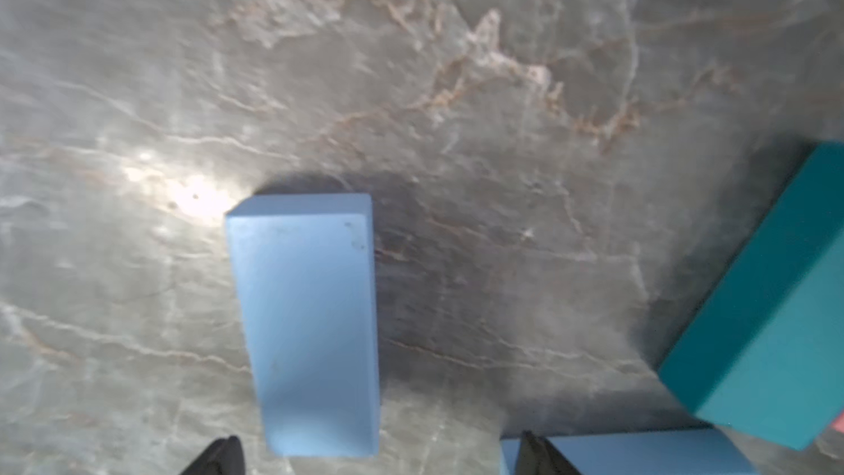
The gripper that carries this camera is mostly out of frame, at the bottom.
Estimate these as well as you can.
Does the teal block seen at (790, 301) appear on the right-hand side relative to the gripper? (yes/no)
Yes.
